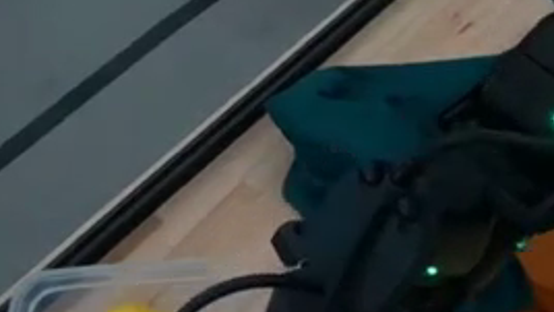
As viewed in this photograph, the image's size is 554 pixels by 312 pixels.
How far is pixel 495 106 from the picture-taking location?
1.097 ft

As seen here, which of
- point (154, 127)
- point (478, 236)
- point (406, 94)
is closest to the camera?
point (478, 236)

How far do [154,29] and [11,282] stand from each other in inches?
36.12

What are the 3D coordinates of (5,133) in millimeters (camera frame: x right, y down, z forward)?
(-776, -62, 1925)

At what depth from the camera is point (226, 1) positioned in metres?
2.190

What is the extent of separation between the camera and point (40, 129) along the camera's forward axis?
1.918 m

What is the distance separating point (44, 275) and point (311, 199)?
9.00 inches

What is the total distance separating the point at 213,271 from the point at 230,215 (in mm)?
58

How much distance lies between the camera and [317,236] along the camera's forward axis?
322mm

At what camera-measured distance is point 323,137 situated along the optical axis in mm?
554

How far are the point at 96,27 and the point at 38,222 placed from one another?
73.5 cm

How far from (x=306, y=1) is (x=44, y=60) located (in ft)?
2.727

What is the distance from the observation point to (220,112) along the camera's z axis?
65.5 centimetres

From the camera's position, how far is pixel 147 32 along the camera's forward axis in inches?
84.08

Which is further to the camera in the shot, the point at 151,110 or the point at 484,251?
the point at 151,110

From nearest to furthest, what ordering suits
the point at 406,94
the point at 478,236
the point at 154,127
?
the point at 478,236 < the point at 406,94 < the point at 154,127

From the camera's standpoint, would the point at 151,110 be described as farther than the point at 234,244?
Yes

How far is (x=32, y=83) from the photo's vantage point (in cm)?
204.0

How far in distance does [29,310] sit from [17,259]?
1234mm

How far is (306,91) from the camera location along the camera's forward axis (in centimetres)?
61.4

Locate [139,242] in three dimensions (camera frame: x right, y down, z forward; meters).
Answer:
(-0.122, 0.077, 0.589)

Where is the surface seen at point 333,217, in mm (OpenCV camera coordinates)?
(27, 30, 315)

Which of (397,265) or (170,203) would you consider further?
(170,203)
